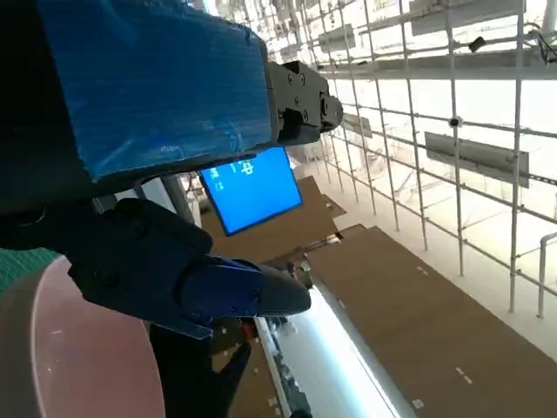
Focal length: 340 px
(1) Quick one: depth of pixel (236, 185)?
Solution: 133.0 cm
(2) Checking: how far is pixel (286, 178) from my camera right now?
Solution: 140.3 cm
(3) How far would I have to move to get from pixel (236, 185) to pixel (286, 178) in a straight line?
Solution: 21.4 cm
